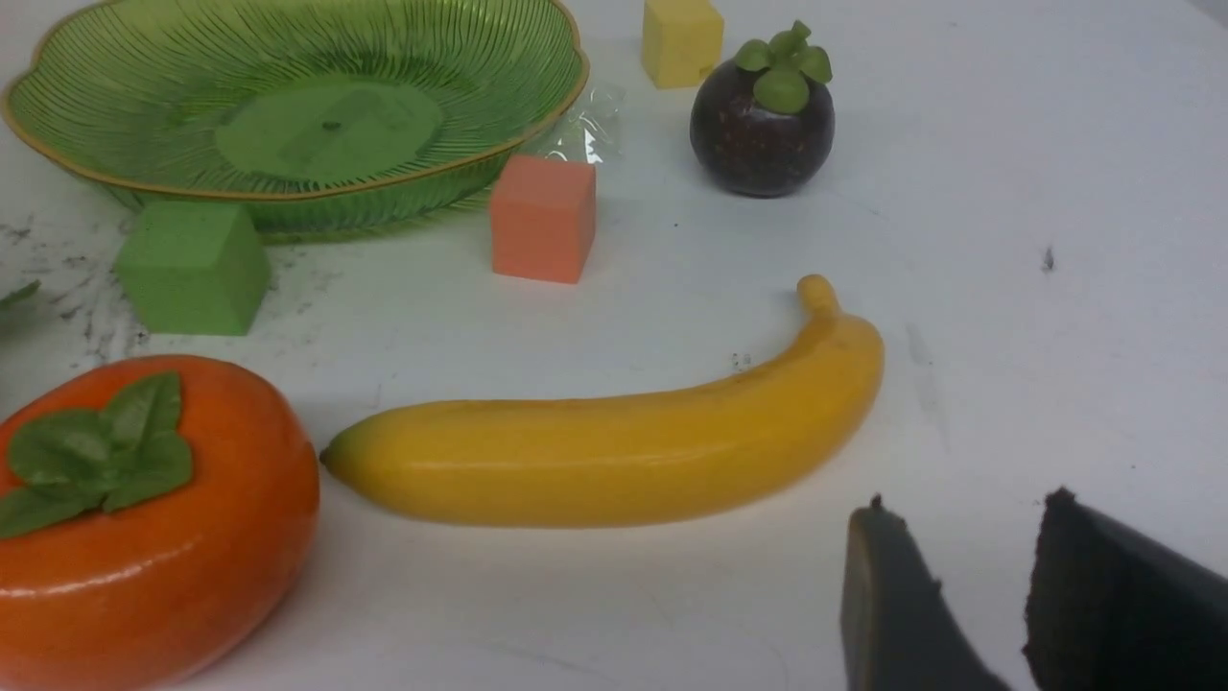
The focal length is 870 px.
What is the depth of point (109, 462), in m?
0.20
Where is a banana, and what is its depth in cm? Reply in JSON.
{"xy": [615, 452], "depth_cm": 25.4}
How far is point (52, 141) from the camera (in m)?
0.37
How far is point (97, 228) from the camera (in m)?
0.37
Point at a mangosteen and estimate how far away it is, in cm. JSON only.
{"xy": [761, 126], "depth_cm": 37.3}
